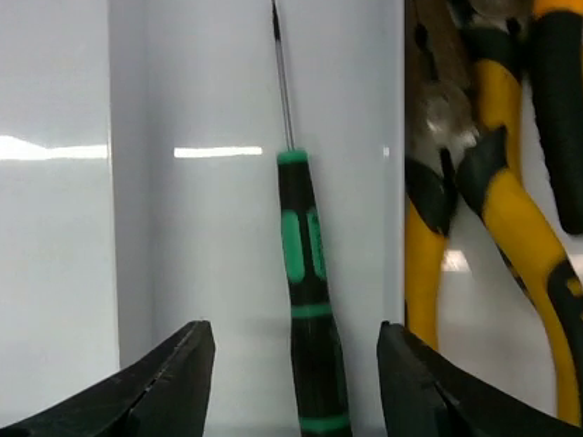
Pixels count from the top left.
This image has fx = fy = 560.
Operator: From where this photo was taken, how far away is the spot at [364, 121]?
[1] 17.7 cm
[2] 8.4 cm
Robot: [1]
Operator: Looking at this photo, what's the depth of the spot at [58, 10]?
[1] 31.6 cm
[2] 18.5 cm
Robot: [2]
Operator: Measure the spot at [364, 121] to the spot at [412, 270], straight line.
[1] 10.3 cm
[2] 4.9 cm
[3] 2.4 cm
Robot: [2]
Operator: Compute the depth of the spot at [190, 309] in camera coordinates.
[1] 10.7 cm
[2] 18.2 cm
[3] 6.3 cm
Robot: [2]
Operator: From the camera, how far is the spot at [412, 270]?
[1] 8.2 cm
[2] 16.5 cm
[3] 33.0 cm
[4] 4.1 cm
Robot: [2]
